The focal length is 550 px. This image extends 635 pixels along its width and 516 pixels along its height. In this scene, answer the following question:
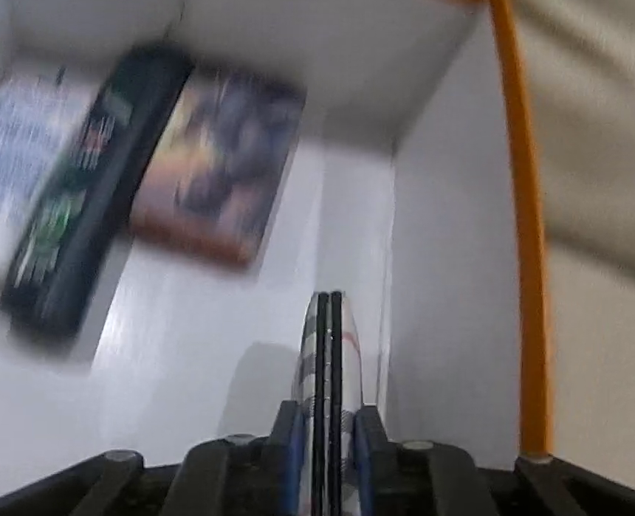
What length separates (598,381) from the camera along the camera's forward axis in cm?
25.2

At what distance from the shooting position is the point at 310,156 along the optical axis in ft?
0.820

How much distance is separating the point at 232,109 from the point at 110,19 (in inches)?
2.69

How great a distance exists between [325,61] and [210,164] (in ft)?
0.214

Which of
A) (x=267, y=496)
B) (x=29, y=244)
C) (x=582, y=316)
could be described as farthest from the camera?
(x=582, y=316)

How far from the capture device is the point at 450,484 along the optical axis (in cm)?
7.8

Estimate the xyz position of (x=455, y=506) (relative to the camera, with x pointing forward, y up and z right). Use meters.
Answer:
(0.070, -0.035, 0.019)

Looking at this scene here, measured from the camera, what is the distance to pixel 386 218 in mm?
253

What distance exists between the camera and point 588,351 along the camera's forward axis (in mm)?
255

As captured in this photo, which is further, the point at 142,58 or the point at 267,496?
the point at 142,58

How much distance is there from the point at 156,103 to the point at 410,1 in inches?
4.19

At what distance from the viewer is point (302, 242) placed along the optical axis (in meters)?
0.236

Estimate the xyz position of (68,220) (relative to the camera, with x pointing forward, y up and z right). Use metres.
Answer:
(0.185, 0.015, -0.090)

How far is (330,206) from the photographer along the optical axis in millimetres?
245

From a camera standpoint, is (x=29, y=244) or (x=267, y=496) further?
(x=29, y=244)

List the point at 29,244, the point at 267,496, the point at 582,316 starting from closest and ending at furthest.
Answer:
the point at 267,496, the point at 29,244, the point at 582,316

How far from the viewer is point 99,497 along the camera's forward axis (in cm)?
7.1

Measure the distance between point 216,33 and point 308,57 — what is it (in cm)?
4.0

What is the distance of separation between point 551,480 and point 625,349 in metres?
0.228

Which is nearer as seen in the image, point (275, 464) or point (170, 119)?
point (275, 464)

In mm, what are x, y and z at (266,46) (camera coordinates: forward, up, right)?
(220, 89, -22)

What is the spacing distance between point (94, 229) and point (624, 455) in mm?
271

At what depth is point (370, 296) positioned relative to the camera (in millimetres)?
238
